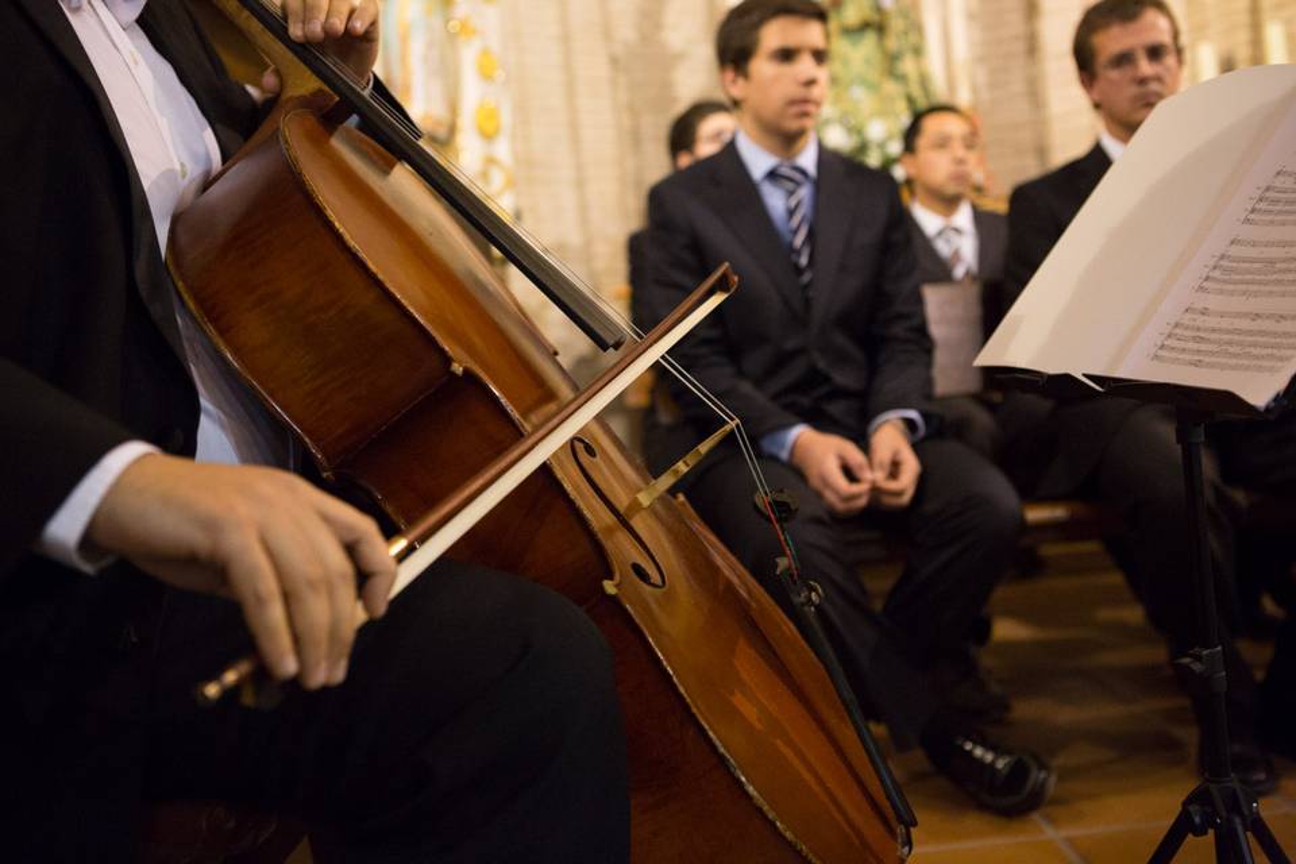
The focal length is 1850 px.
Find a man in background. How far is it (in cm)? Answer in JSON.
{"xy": [955, 243], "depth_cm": 410.3}
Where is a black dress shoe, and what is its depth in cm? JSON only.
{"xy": [996, 774], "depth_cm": 247.6}
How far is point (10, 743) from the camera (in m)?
1.629
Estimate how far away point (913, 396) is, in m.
2.773
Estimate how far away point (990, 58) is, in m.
5.086
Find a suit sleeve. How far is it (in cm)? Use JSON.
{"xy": [710, 332], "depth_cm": 281.2}
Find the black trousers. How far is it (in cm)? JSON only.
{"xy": [925, 590], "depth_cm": 261.0}
